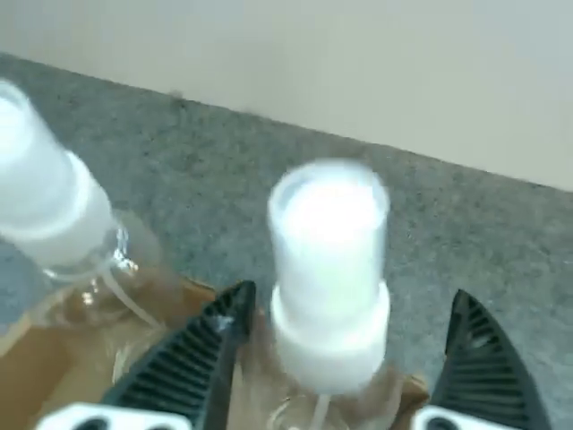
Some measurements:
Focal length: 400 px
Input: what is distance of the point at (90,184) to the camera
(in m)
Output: 0.092 m.
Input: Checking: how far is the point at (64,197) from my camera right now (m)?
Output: 0.082 m.
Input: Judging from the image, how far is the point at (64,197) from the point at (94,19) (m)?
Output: 0.271 m.
